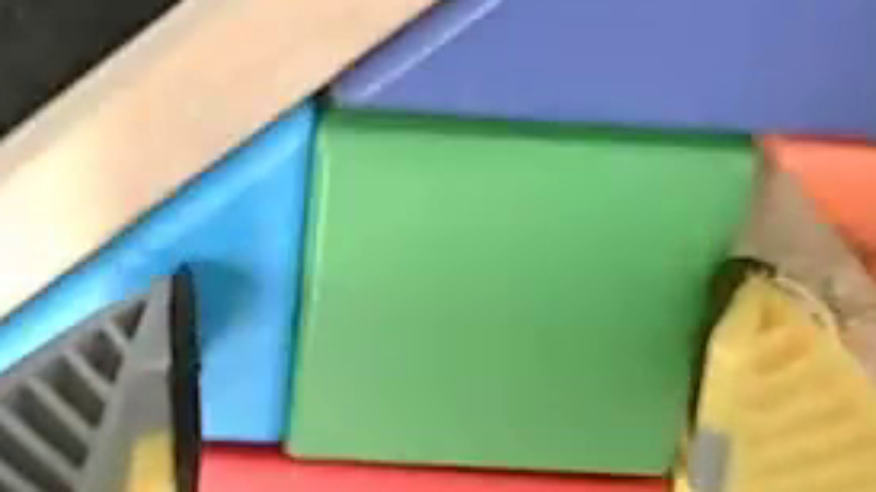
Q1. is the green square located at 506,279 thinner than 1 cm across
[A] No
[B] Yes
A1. [A]

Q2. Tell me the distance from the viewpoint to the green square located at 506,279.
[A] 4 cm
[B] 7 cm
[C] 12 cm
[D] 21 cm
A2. [C]

